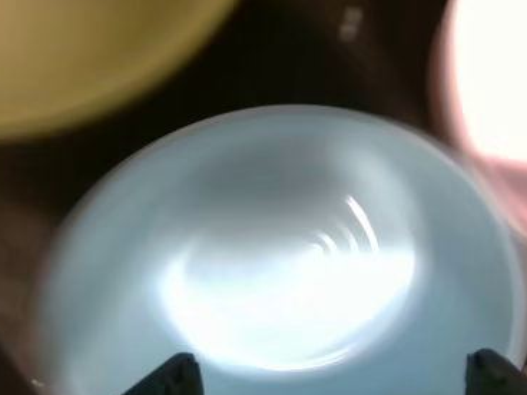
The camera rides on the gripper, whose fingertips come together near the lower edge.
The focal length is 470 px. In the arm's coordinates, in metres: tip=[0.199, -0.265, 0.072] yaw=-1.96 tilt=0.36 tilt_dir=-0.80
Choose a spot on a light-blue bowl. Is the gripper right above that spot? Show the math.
Light-blue bowl: at (291, 248)
Where the gripper would land: (297, 286)
Offset right in the image ~ -0.002 m
Offset up in the image ~ 0.013 m
Image right, in the arm's axes = (cos(yaw), sin(yaw)) = (cos(-1.96), sin(-1.96)) = (-0.379, -0.925)
Image up, in the arm's axes = (-sin(yaw), cos(yaw)) = (0.925, -0.379)
Move = offset right * image right + offset up * image up = -0.002 * (-0.379, -0.925) + 0.013 * (0.925, -0.379) = (0.013, -0.003) m
Target = tip + move = (0.199, -0.265) + (0.013, -0.003) = (0.212, -0.268) m
Distance to move = sqrt(0.013**2 + (-0.003)**2) = 0.013 m
Lined up (within 0.02 m)? 0.013 < 0.02, so yes
